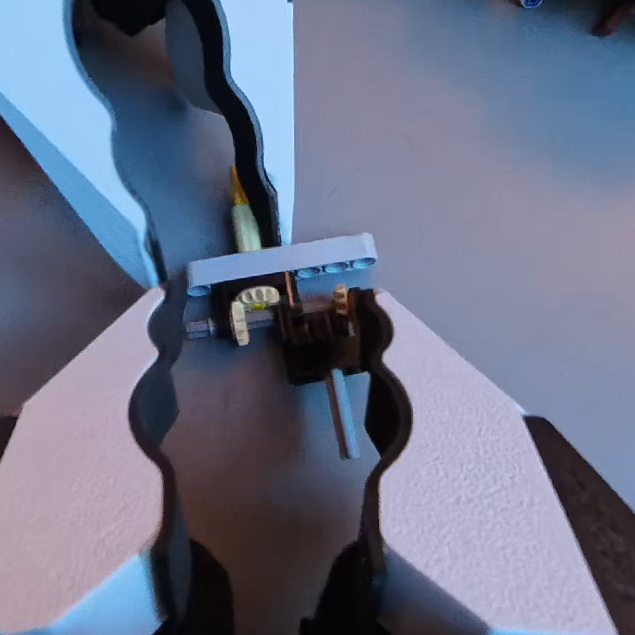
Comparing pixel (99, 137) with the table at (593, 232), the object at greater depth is the table at (593, 232).
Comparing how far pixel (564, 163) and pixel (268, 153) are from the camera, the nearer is pixel (268, 153).
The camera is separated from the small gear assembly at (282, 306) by 158mm.
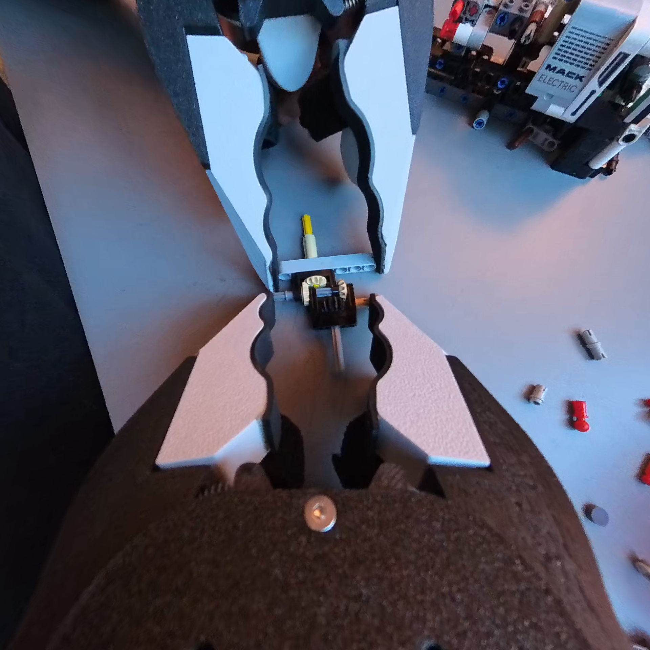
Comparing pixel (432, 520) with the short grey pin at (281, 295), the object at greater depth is the short grey pin at (281, 295).
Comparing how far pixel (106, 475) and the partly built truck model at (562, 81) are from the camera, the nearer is pixel (106, 475).
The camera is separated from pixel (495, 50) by 188mm.
